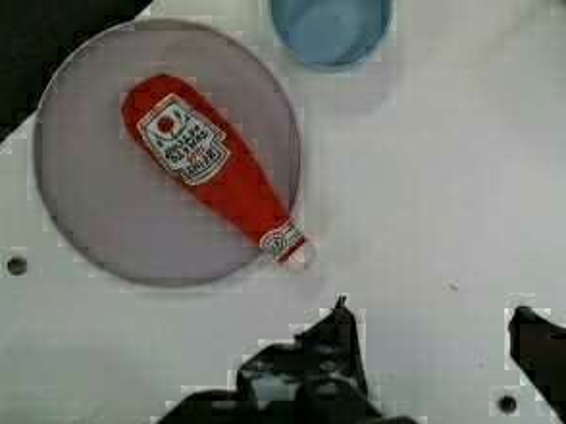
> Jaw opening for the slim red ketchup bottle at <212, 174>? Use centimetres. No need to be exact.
6 cm
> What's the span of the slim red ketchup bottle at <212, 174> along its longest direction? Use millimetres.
214 mm
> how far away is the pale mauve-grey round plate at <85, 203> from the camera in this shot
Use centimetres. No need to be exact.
52 cm
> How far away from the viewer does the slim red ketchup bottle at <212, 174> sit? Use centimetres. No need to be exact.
51 cm
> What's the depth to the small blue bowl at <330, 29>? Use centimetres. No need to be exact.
55 cm
